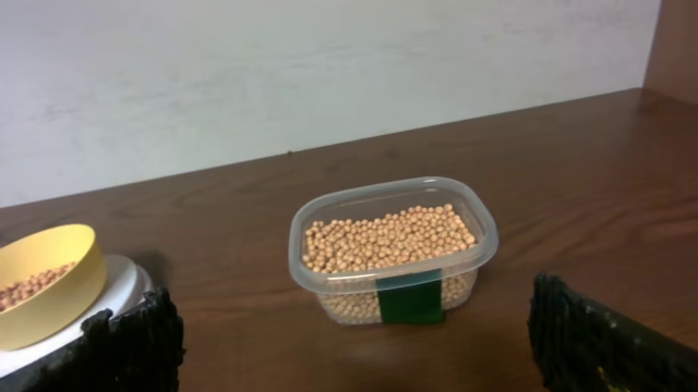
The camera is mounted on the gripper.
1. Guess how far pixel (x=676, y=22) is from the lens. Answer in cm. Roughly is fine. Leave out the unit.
54
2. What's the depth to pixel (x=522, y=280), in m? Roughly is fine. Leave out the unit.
0.31
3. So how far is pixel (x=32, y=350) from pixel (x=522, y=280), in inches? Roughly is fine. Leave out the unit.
16
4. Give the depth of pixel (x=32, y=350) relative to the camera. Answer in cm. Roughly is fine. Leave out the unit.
28
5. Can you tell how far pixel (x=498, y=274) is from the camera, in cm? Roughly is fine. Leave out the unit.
32
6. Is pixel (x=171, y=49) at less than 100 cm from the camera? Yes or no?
Yes
